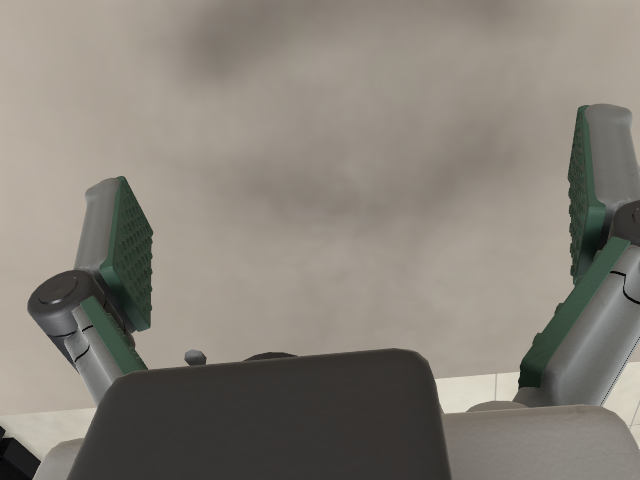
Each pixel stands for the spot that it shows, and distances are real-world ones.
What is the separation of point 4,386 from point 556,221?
1.366 feet

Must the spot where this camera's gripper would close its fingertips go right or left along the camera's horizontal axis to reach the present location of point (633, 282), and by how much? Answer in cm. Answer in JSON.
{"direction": "right", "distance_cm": 5.3}

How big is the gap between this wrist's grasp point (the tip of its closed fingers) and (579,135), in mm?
69

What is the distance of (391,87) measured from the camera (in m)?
0.22

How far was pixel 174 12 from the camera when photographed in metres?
0.20

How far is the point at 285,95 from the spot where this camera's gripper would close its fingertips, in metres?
0.08

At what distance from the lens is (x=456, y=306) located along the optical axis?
30.8 cm

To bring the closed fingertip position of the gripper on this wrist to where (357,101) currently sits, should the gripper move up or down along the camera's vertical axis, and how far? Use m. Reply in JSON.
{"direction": "up", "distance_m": 0.043}

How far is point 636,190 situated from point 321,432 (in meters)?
0.10

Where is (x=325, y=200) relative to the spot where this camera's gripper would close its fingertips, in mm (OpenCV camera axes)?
(-4, 0, 104)

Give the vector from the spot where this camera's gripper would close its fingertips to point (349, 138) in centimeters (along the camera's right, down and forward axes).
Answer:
(0.7, -2.8, 8.0)

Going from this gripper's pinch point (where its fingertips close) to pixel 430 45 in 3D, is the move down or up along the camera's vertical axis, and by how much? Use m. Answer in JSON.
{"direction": "up", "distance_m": 0.062}

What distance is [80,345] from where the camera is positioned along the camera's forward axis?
4.35 inches

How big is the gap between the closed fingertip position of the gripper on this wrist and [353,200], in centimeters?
10.3

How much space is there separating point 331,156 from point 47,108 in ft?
0.45

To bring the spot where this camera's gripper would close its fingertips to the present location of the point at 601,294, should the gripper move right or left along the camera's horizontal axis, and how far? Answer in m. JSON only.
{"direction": "right", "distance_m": 0.043}

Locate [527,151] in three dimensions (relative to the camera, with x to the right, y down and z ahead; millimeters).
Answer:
(101, -43, 238)

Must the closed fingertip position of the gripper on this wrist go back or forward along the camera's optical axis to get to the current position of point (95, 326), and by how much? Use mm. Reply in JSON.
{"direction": "back", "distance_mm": 52}

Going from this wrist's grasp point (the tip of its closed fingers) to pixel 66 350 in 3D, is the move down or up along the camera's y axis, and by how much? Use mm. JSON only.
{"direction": "down", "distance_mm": 48}

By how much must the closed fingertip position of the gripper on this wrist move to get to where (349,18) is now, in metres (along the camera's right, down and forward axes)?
(0.005, -0.071, 0.045)
